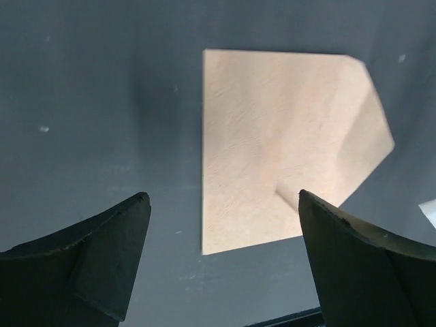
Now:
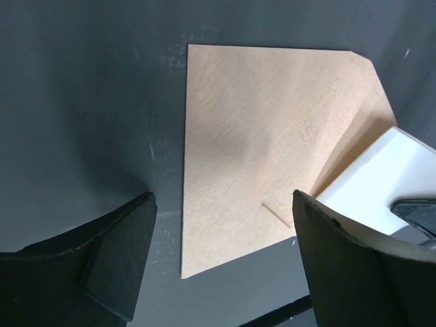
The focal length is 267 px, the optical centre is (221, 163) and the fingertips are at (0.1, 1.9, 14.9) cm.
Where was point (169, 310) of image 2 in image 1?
[191, 286]
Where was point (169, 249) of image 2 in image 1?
[190, 221]
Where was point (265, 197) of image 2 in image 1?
[277, 184]
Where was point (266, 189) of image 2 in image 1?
[276, 176]
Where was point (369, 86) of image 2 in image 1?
[364, 86]
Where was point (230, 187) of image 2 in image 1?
[244, 170]
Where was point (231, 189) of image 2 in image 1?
[245, 173]
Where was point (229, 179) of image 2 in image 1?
[242, 162]
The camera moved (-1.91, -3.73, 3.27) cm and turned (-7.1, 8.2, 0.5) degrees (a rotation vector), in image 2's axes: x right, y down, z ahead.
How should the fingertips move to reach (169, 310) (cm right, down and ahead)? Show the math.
In image 1: (191, 286)
Lens distortion: small
With the camera's turn undone = (191, 286) rotated by (7.1, -8.2, -0.5) degrees = (155, 251)
Disparity in y = 251 - 310 = -59 px
Pixels from centre = 251 - 163 = 88 px
Depth = (focal length * move down - pixels from centre * move ahead) / disparity = (267 * (-3.73) - 88 * 3.27) / (-59) = (-995.91 - 287.76) / (-59) = -1283.67 / (-59) = 21.8 cm
Right of the camera = (x - centre x) * depth / focal length = (169 - 221) * 21.8 / 267 = -4.2 cm
Down from the camera = (y - centre y) * depth / focal length = (310 - 163) * 21.8 / 267 = 12.0 cm
From the fingertips = (right, down, depth) - fingertips = (-4.2, 12.0, 21.8) - (0.1, 1.9, 14.9) = (-4.3, 10.1, 6.9) cm
If I closed now, would that point be between the fingertips? no
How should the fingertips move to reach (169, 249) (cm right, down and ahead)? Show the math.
In image 1: (190, 221)
Lens distortion: small
With the camera's turn undone = (190, 221) rotated by (7.1, -8.2, -0.5) degrees = (152, 189)
Disparity in y = 189 - 249 = -60 px
Pixels from centre = 189 - 163 = 26 px
Depth = (focal length * move down - pixels from centre * move ahead) / disparity = (267 * (-3.73) - 26 * 3.27) / (-60) = (-995.91 - 85.02) / (-60) = -1080.93 / (-60) = 18.0 cm
Right of the camera = (x - centre x) * depth / focal length = (169 - 221) * 18.0 / 267 = -3.5 cm
Down from the camera = (y - centre y) * depth / focal length = (249 - 163) * 18.0 / 267 = 5.8 cm
From the fingertips = (right, down, depth) - fingertips = (-3.5, 5.8, 18.0) - (0.1, 1.9, 14.9) = (-3.6, 3.9, 3.1) cm
If I closed now, would that point be between the fingertips? no
